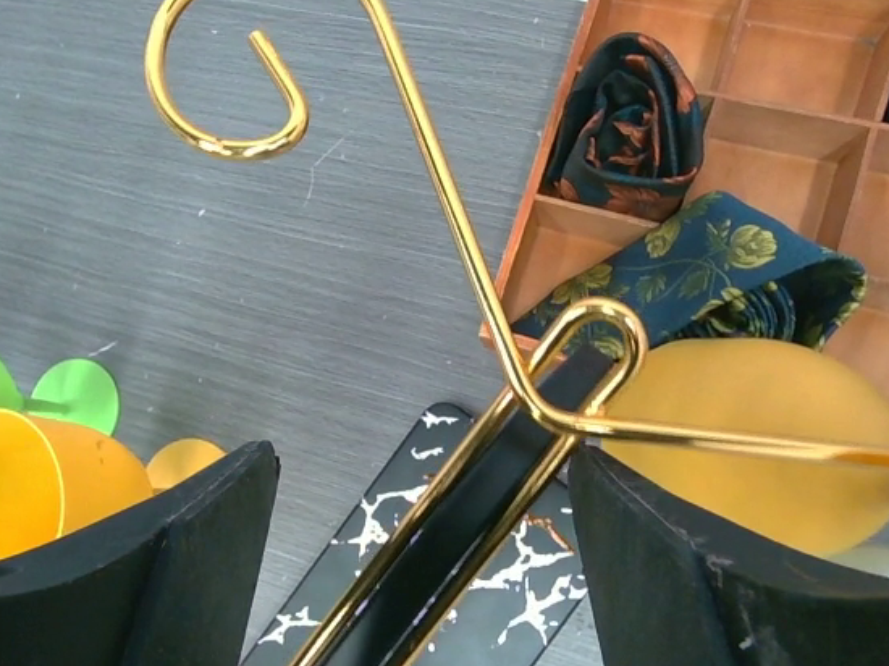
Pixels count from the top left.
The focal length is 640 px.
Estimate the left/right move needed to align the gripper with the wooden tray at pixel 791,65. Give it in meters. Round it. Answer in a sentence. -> Centering the tool tip on the wooden tray at pixel 791,65 calls for a sideways translation of 0.23 m to the right.
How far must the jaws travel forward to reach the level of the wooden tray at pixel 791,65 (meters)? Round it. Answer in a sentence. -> The approach depth from the fingertips to the wooden tray at pixel 791,65 is about 0.32 m.
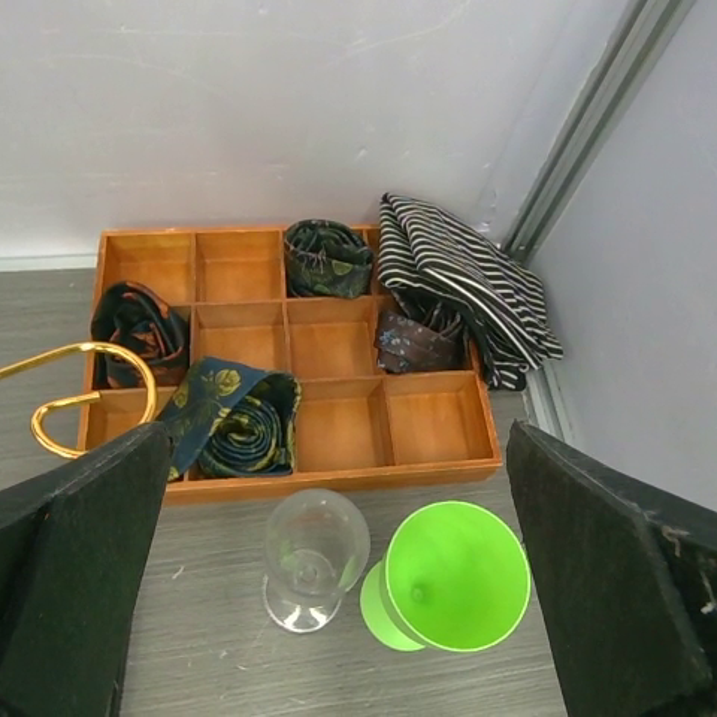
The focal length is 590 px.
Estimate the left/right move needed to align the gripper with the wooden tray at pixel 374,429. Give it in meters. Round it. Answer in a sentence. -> Centering the tool tip on the wooden tray at pixel 374,429 calls for a sideways translation of 0.03 m to the right.
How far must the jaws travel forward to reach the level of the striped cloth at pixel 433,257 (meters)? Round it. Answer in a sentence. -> The approach depth from the fingertips to the striped cloth at pixel 433,257 is about 0.30 m.
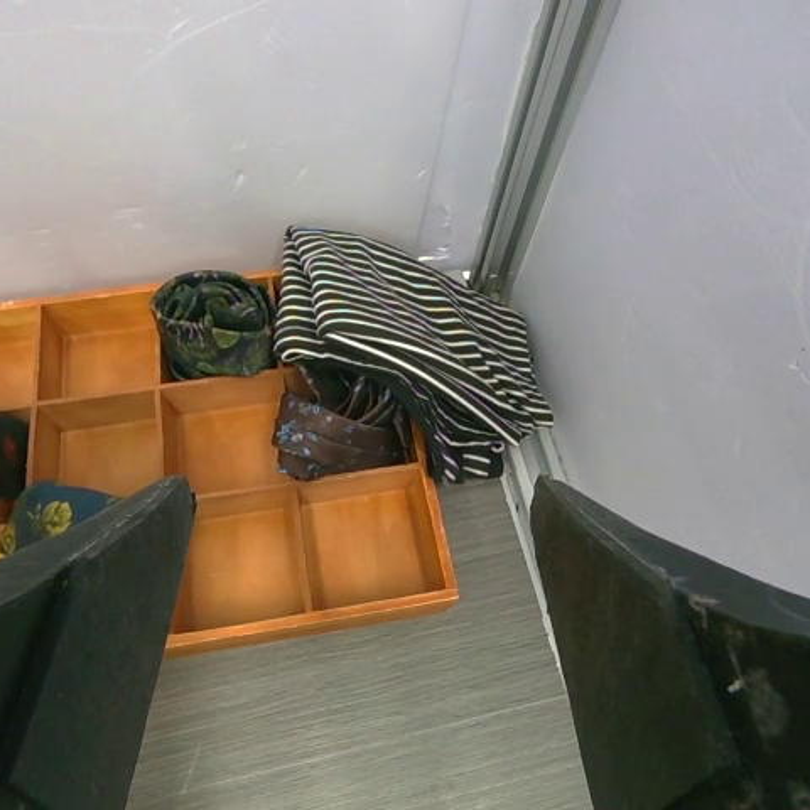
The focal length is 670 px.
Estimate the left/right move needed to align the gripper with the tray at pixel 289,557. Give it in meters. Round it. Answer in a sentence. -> Centering the tool tip on the tray at pixel 289,557 calls for a sideways translation of 0.05 m to the left.
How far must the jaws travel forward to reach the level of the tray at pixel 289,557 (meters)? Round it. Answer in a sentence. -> The approach depth from the fingertips to the tray at pixel 289,557 is about 0.13 m.
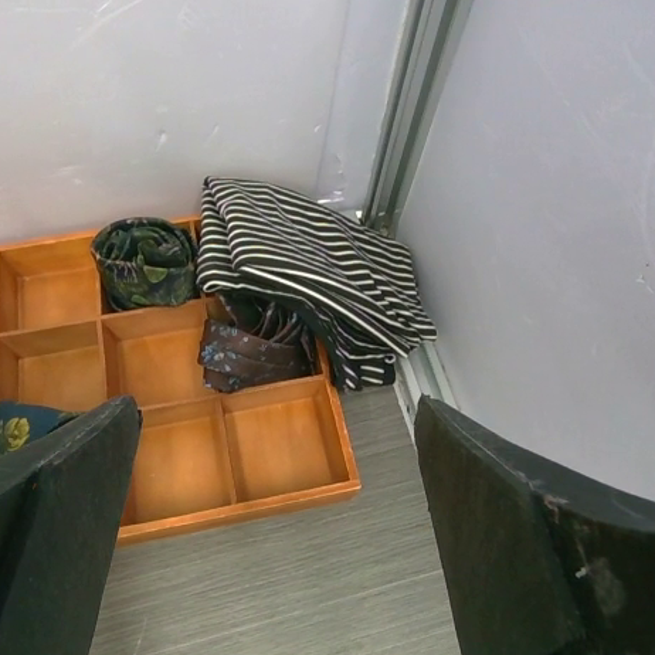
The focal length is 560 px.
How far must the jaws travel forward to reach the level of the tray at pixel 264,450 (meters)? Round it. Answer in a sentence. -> The approach depth from the fingertips to the tray at pixel 264,450 is about 0.14 m.
